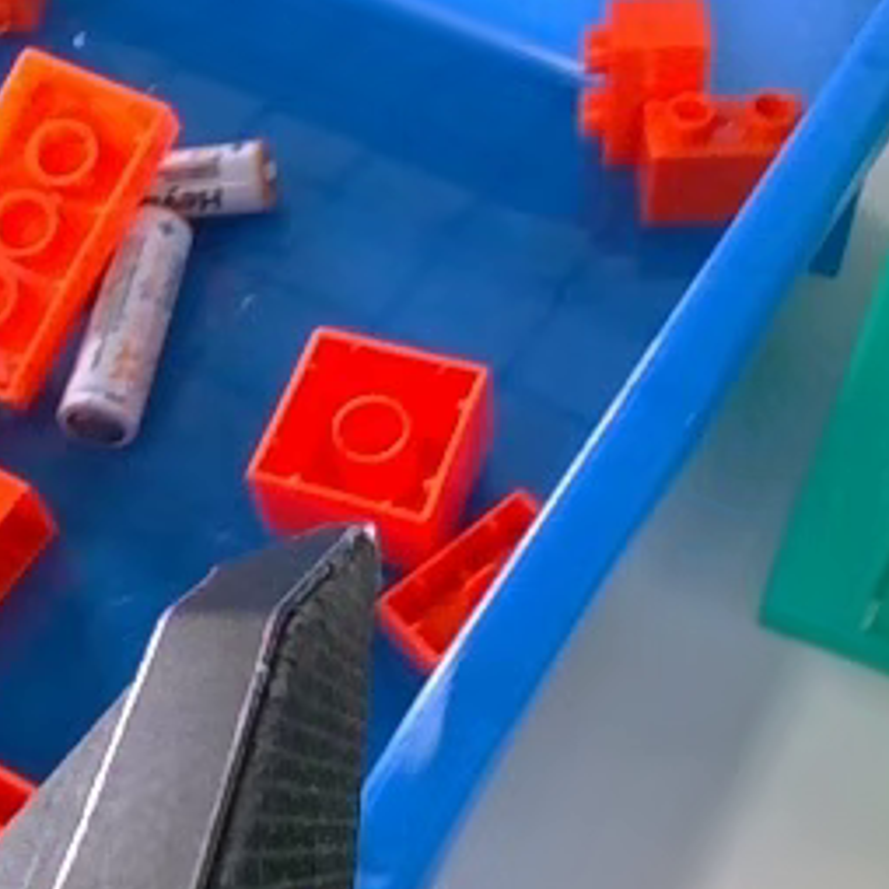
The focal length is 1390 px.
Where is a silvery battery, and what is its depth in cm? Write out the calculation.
Pixel: (215, 180)
Endpoints: (150, 189), (275, 173)
Span in the image = √((275 − 150)² + (189 − 173)²) = 126 px
Real span ≈ 2.3 cm
Depth = focal length × real span ÷ span in the image = 1390 × 2.3 ÷ 126 = 25.4 cm
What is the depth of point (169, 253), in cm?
24.8
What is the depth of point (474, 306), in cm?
25.0
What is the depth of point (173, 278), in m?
0.246
